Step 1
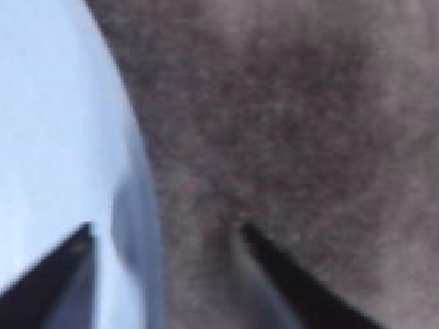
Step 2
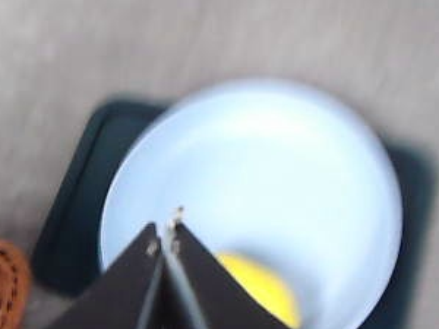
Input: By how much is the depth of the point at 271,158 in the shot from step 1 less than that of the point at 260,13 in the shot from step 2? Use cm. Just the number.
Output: 40.6
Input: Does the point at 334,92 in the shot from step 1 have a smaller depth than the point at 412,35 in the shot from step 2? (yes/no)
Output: Yes.
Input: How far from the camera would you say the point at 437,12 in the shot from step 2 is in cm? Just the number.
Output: 49.9
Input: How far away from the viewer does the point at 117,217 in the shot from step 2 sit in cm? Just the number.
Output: 46.5
